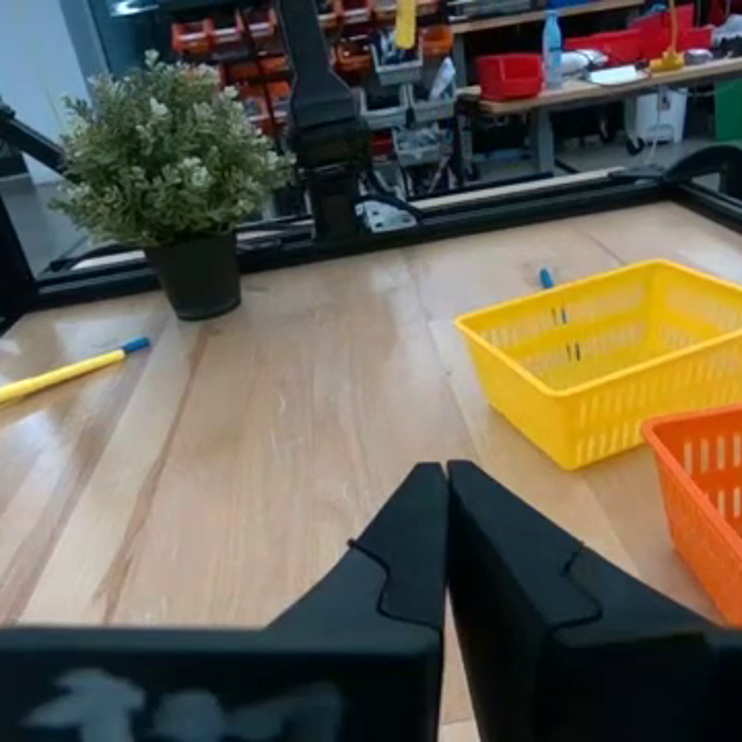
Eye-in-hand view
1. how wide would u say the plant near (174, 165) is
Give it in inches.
6.7 inches
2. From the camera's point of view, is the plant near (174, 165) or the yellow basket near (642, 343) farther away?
the plant
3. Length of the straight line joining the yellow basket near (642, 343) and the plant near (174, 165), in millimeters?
375 millimeters
